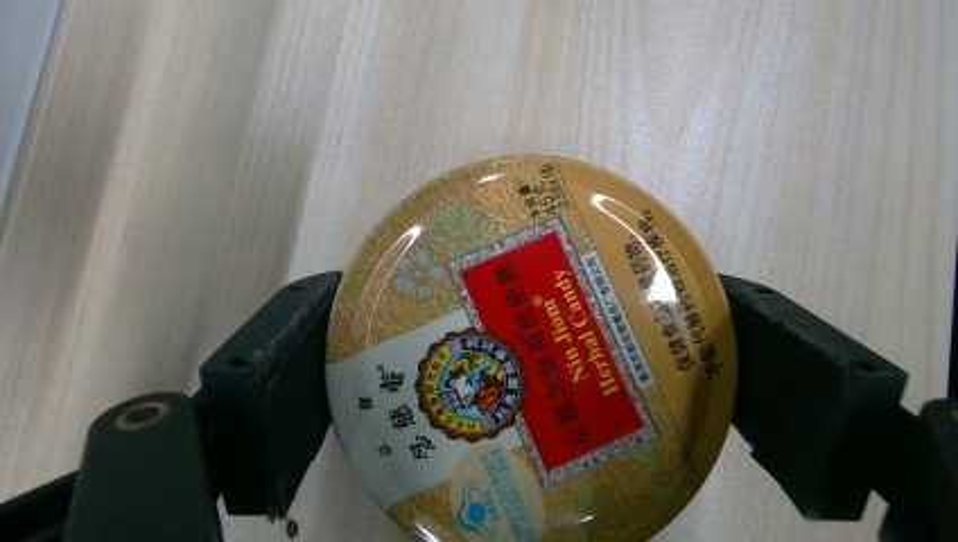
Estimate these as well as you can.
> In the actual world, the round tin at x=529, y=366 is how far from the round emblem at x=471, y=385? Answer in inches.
0.4 inches
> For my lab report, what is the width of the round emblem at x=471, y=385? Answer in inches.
0.6 inches
